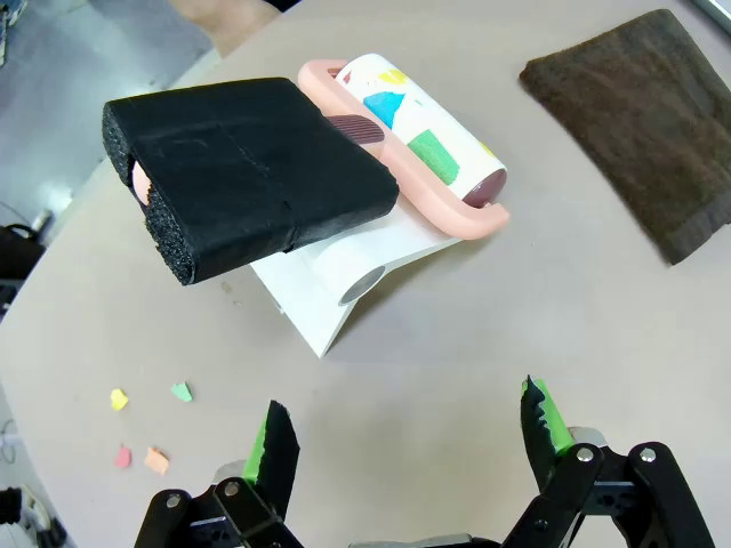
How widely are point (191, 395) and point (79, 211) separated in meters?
0.202

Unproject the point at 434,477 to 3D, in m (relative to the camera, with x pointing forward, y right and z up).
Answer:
(0.227, 0.036, -0.108)

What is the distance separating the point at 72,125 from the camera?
1092 millimetres

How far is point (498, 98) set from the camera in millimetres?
245

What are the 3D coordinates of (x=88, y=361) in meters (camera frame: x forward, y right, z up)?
(0.278, -0.233, -0.054)

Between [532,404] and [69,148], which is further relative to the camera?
[69,148]

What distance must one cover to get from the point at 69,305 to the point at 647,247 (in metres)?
0.440

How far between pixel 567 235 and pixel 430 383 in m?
0.121

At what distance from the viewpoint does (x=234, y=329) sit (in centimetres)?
25.8

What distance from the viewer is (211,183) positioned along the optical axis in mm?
112

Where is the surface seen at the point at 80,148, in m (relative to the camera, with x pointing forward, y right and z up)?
(1.064, -0.970, 0.485)

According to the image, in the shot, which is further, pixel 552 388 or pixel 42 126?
pixel 42 126

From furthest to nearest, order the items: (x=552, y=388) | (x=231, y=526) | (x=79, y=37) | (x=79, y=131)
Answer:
(x=79, y=37) > (x=79, y=131) > (x=552, y=388) > (x=231, y=526)

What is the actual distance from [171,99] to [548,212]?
8.24 inches

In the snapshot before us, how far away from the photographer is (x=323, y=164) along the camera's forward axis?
5.45 inches

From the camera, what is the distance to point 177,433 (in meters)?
0.258

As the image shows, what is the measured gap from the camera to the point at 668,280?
214mm

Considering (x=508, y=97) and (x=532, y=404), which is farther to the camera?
(x=508, y=97)

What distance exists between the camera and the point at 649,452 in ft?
0.285

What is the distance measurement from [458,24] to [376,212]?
0.695 feet

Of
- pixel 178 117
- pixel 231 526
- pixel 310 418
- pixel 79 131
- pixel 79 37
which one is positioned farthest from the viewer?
pixel 79 37

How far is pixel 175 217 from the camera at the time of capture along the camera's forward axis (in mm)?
100

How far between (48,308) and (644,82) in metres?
0.519
